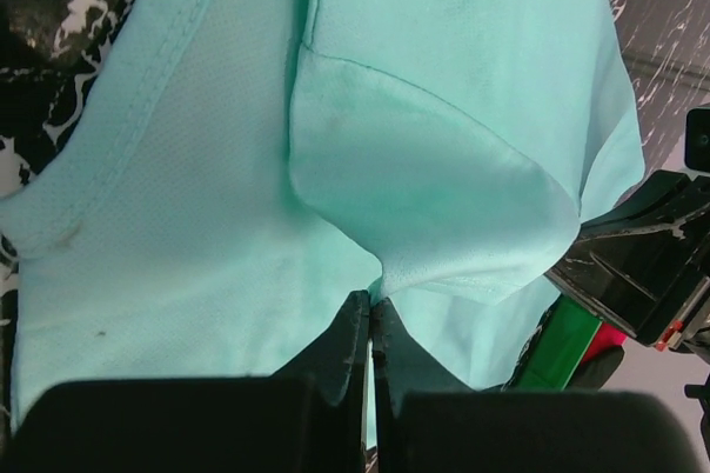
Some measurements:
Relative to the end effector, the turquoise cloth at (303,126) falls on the left.
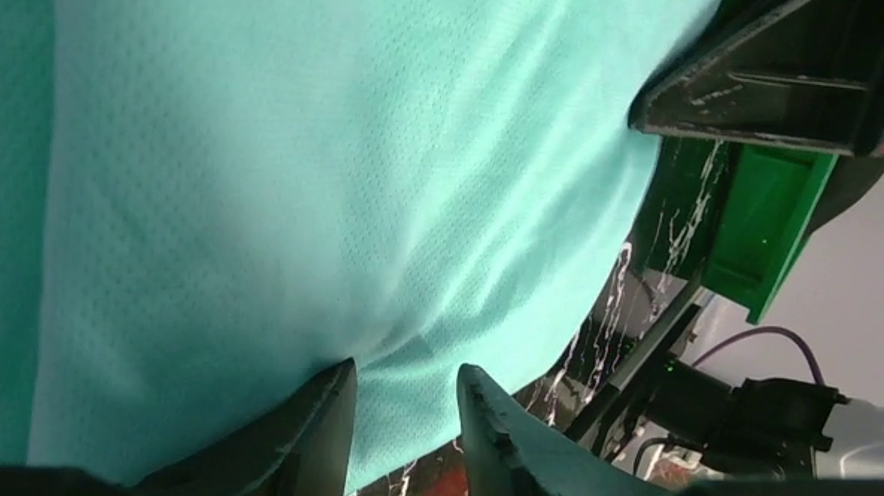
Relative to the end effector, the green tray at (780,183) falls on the right.
